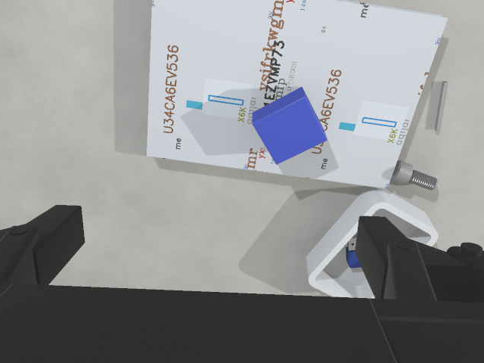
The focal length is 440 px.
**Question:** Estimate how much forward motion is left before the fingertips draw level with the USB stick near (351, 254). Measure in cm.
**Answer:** 20.1cm forward.

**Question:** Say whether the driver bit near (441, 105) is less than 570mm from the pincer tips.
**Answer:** yes

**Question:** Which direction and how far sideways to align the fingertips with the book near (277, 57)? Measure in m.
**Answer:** Just about 0.022m right.

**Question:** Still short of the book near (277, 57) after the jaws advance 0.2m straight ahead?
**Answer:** no

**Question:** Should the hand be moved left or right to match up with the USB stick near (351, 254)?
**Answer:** The answer is right.

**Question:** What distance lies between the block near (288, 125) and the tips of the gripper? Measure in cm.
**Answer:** Close to 16.0cm.

